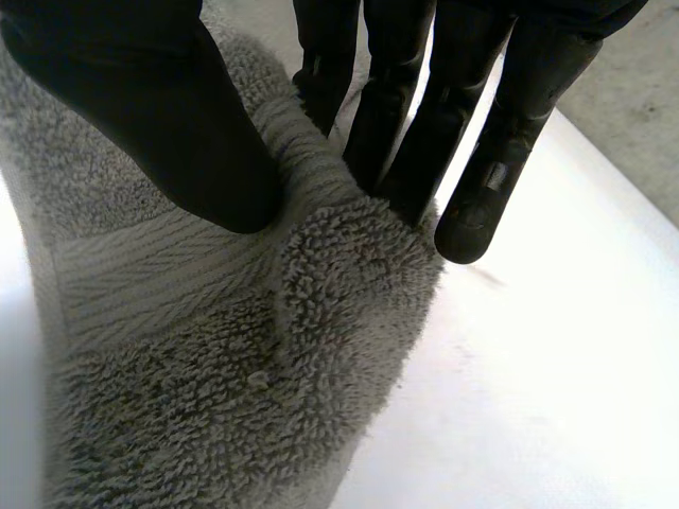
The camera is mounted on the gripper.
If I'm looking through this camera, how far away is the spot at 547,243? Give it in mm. 310mm
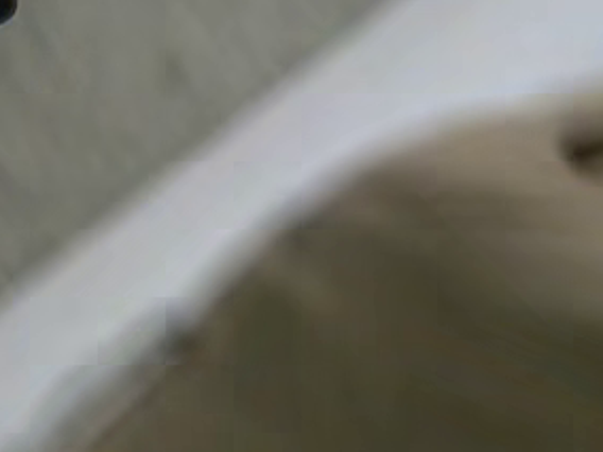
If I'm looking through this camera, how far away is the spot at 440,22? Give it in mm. 655mm
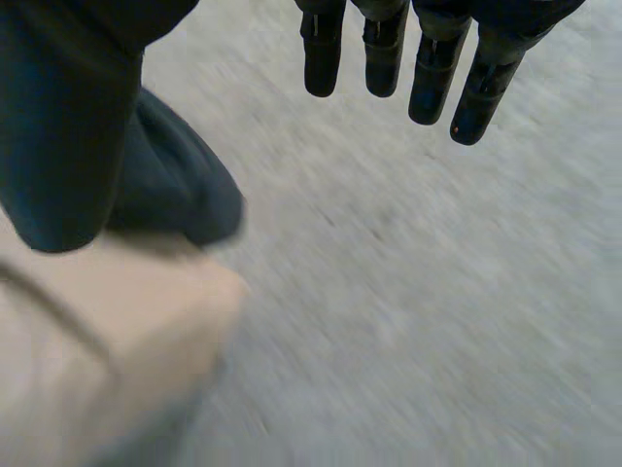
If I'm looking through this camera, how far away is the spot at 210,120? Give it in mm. 604mm
